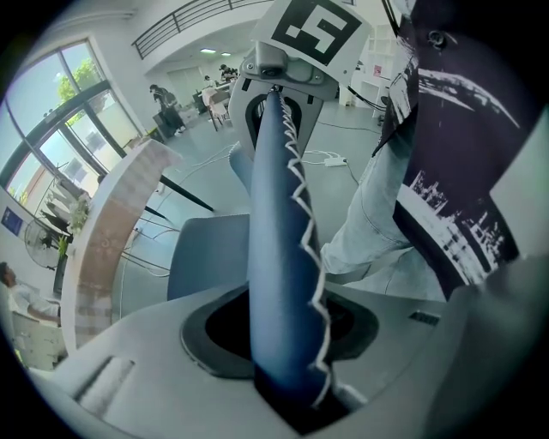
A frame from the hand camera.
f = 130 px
Say the depth of pixel (179,118). Round it. Say it as you would aloud.
Two hundred seventy-five centimetres
Say the depth of pixel (185,142). Round it. Say it as you would aloud.
Two hundred twenty-three centimetres
Say the depth of pixel (324,146). Round it. Say it as you would aloud.
One hundred thirty-one centimetres
Say the depth of pixel (169,137). Round it. Say it as you would aloud.
Three hundred two centimetres
